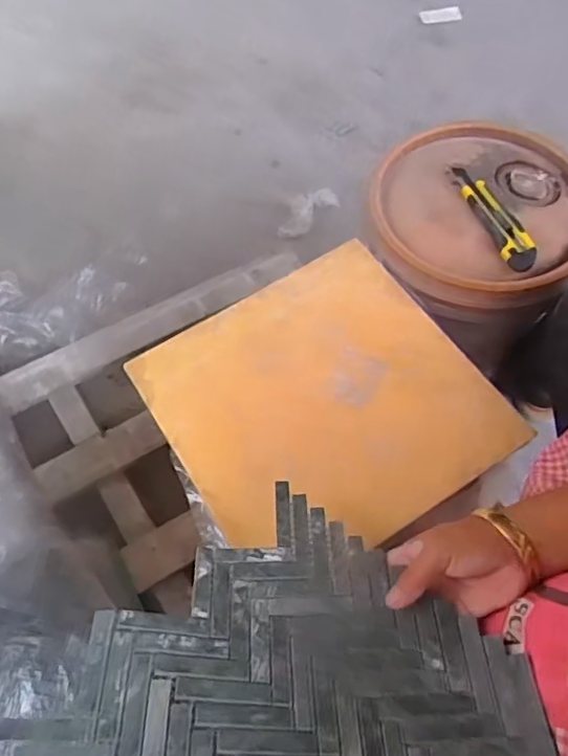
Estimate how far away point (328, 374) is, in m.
0.651
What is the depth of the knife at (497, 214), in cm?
74.5
